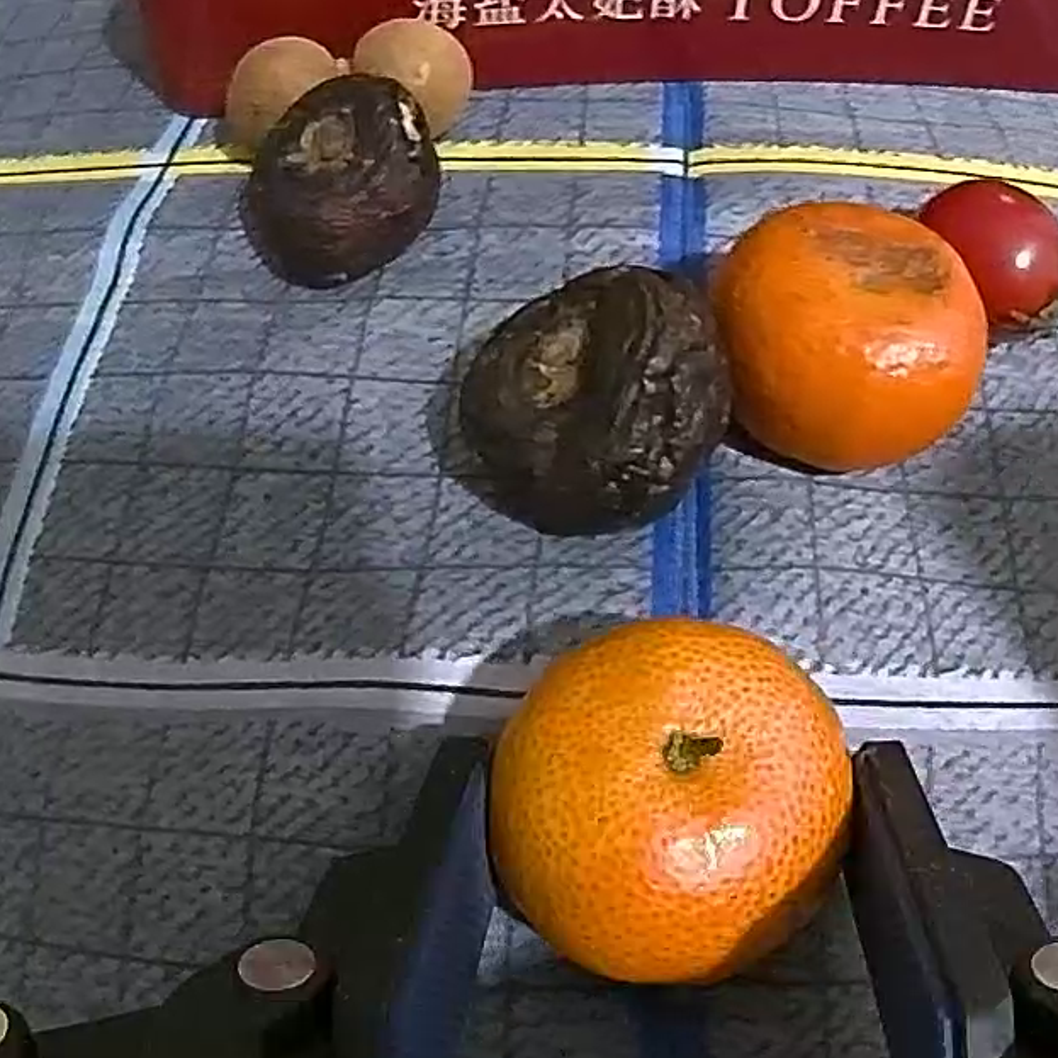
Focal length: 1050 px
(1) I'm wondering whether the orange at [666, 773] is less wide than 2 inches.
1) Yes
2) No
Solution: 1
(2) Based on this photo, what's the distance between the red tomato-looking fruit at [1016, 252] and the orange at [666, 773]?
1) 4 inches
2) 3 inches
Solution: 1
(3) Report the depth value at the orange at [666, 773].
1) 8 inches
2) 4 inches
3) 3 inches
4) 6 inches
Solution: 2
